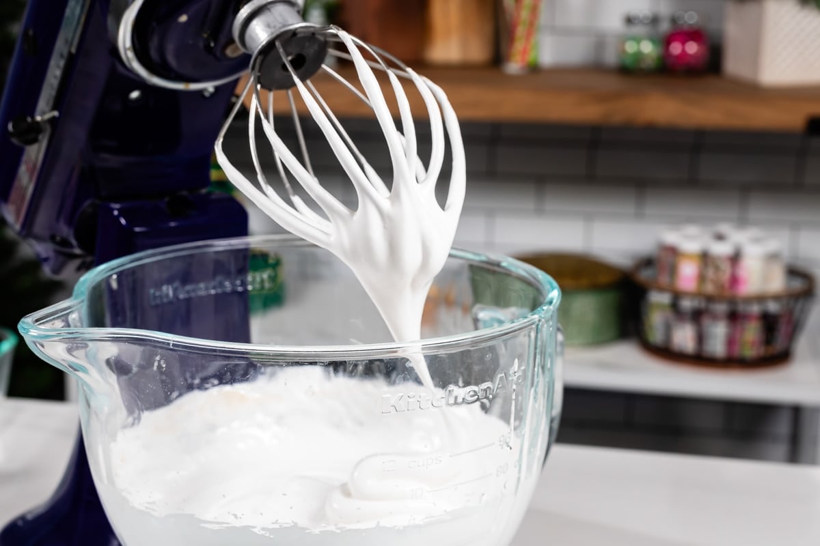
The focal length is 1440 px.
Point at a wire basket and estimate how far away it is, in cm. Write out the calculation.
Location: (720, 321)
Opposite edges: (638, 317), (803, 324)
Apparent span = sqrt((803 - 638)^2 + (324 - 317)^2) = 165 px
Physical span: about 23.8 cm
Depth = focal length * physical span / apparent span = 1440 * 23.8 / 165 = 207.7 cm
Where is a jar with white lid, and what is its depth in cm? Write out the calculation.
Location: (667, 257)
Opposite edges: (663, 286), (671, 229)
Apparent span = sqrt((671 - 663)^2 + (286 - 229)^2) = 58 px
Physical span: about 8.3 cm
Depth = focal length * physical span / apparent span = 1440 * 8.3 / 58 = 206.1 cm
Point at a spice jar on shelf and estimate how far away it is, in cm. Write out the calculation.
Location: (641, 44)
Opposite edges: (640, 71), (642, 11)
Apparent span = sqrt((642 - 640)^2 + (71 - 11)^2) = 60 px
Physical span: about 9.0 cm
Depth = focal length * physical span / apparent span = 1440 * 9.0 / 60 = 216.0 cm
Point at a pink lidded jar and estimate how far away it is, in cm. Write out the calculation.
Location: (686, 44)
Opposite edges: (685, 11), (686, 71)
Apparent span = sqrt((686 - 685)^2 + (71 - 11)^2) = 60 px
Physical span: about 8.9 cm
Depth = focal length * physical span / apparent span = 1440 * 8.9 / 60 = 213.6 cm
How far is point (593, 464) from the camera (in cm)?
132.2
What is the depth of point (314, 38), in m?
1.11
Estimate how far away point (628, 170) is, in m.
2.33
